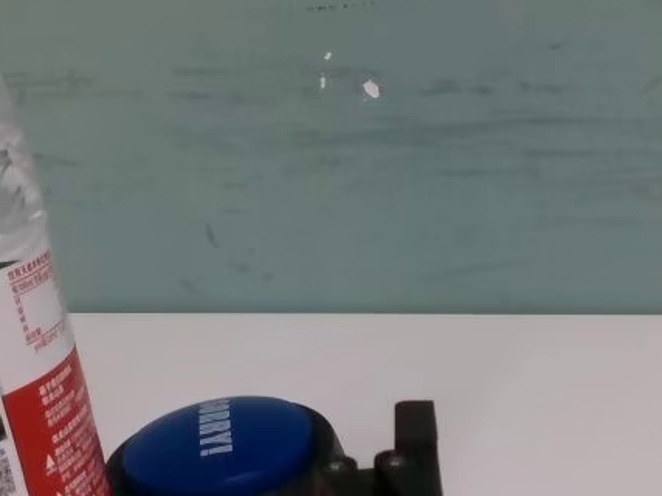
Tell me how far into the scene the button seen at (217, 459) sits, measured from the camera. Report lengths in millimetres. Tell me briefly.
Relative to the camera, the button seen at (217, 459) sits at a depth of 297 mm.
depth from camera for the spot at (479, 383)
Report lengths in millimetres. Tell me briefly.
The range from the camera to the spot at (479, 383) is 417 mm.
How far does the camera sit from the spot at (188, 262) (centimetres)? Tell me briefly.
The range from the camera to the spot at (188, 262) is 55.2 cm.
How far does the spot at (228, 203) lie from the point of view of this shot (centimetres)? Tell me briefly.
In camera coordinates, the spot at (228, 203) has a depth of 53.2 cm.
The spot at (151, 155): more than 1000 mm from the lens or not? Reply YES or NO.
NO.
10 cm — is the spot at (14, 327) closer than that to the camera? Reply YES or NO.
NO.
